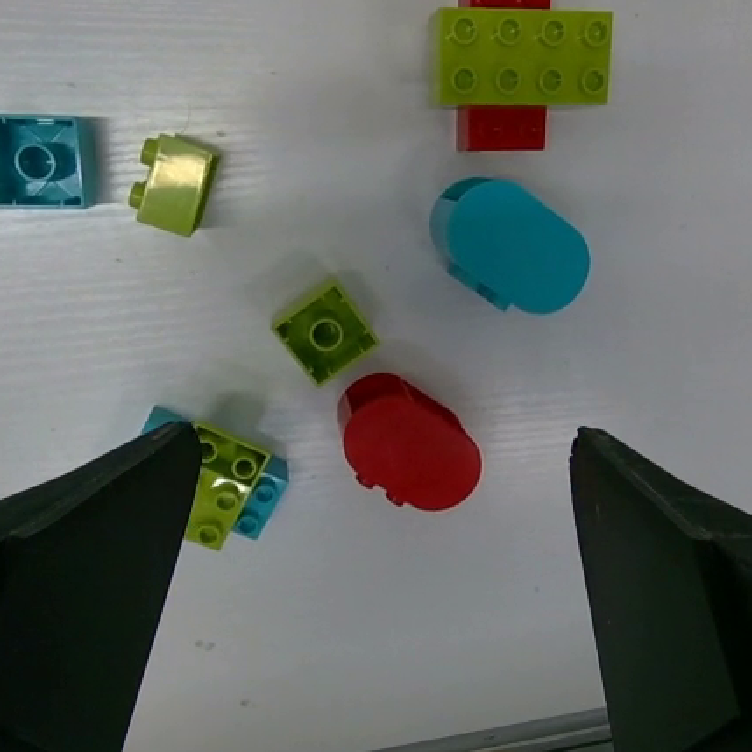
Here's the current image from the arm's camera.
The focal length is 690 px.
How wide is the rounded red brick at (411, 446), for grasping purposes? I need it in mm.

I'd estimate 43 mm.

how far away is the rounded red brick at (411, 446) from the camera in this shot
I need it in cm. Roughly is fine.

About 28 cm.

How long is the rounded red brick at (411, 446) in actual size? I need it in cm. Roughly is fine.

About 6 cm, I think.

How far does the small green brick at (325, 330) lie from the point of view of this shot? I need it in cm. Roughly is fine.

Maybe 28 cm.

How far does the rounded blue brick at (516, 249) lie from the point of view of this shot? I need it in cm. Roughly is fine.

It's 27 cm away.

